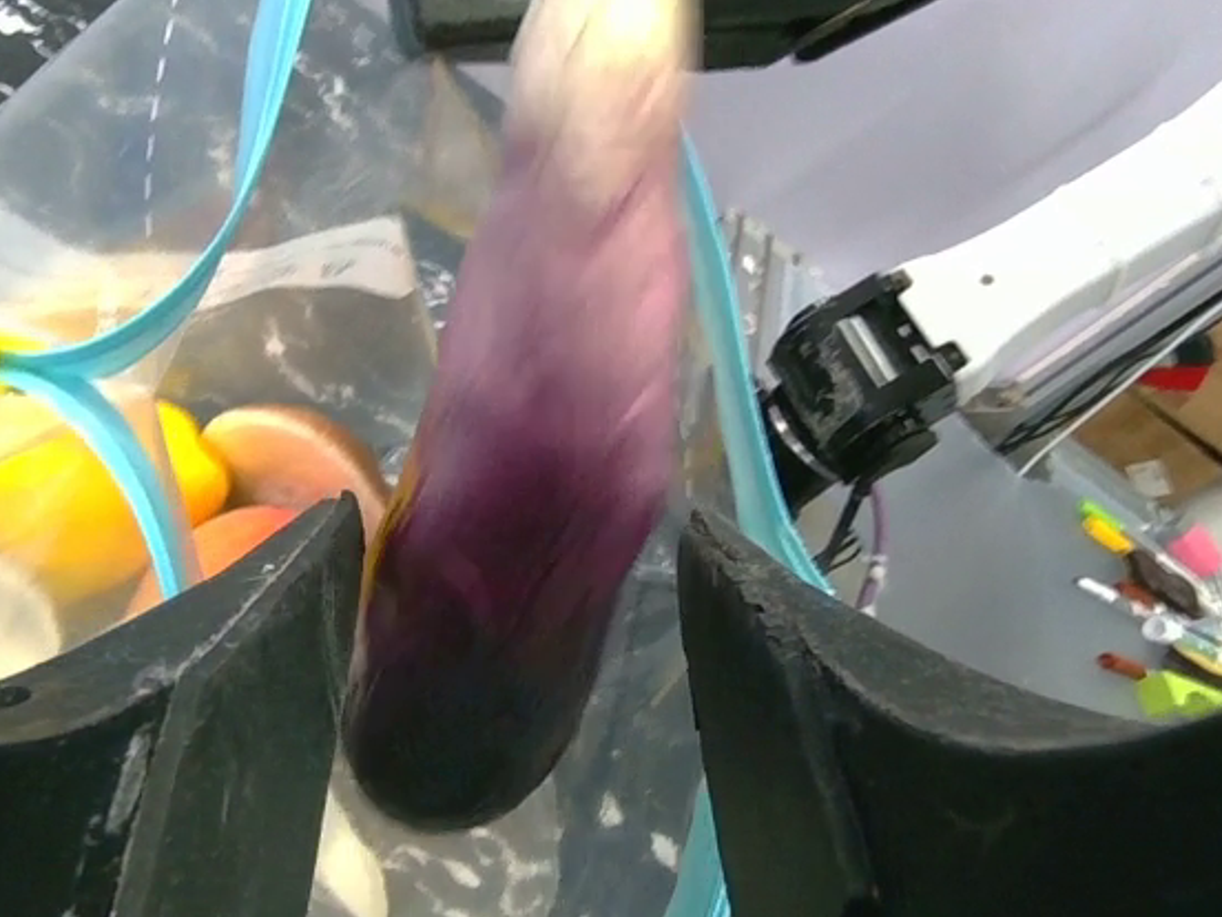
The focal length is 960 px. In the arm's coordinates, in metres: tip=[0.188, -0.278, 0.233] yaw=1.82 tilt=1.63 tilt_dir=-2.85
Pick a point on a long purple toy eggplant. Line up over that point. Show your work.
Long purple toy eggplant: pixel (527, 503)
Spot straight below the gripper: (514, 532)
Error right in the picture ≈ -0.008 m
Error up in the picture ≈ -0.009 m (measured in the arm's xy plane; from this camera angle, the point appears above the landing spot)
Picture right, in the arm's axes = (cos(yaw), sin(yaw)) = (cos(1.82), sin(1.82)) = (-0.247, 0.969)
Picture up, in the arm's axes = (-sin(yaw), cos(yaw)) = (-0.969, -0.247)
Move = error right × picture right + error up × picture up = -0.008 × (-0.247, 0.969) + (-0.009) × (-0.969, -0.247) = (0.011, -0.006) m
Target = tip + move = (0.188, -0.278) + (0.011, -0.006) = (0.199, -0.284) m
Distance to move = √(0.011² + (-0.006)²) = 0.013 m
Lined up already (within 0.02 m)? 0.013 < 0.02, so yes
